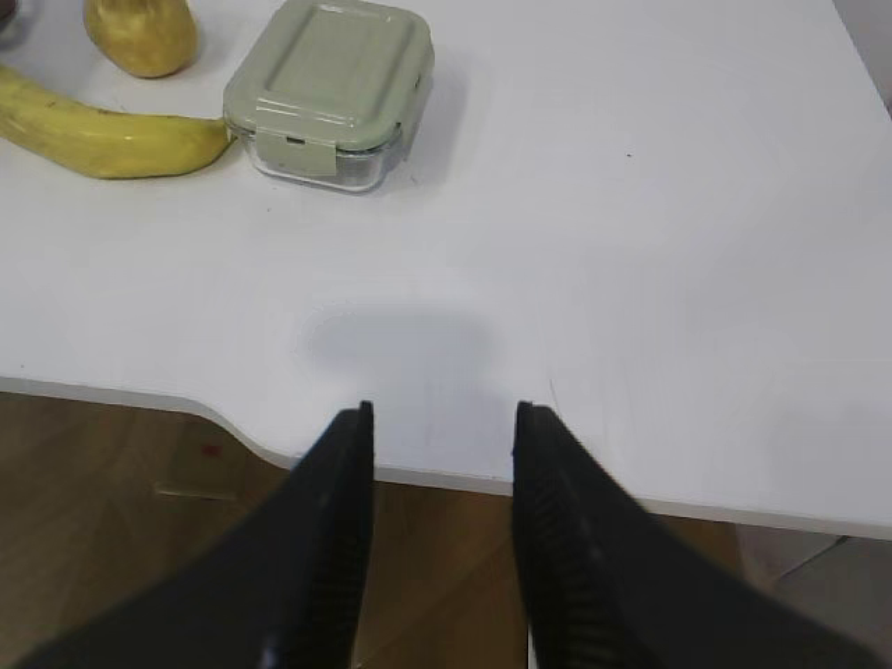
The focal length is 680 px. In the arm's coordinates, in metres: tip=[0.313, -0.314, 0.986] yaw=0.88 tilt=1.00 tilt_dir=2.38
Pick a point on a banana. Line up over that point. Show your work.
Banana: at (98, 142)
Spot straight below the gripper: (381, 629)
Offset right in the image ≈ -0.171 m
Offset up in the image ≈ 0.251 m
Image right, in the arm's axes = (cos(yaw), sin(yaw)) = (cos(0.88), sin(0.88)) = (0.637, 0.771)
Image up, in the arm's axes = (-sin(yaw), cos(yaw)) = (-0.771, 0.637)
Move = offset right · image right + offset up · image up = -0.171 · (0.637, 0.771) + 0.251 · (-0.771, 0.637) = (-0.302, 0.028) m
Target = tip + move = (0.313, -0.314) + (-0.302, 0.028) = (0.011, -0.286) m
Distance to move = √((-0.302)² + 0.028²) = 0.303 m
Already lined up (within 0.02 m)? 0.303 ≥ 0.02, so no
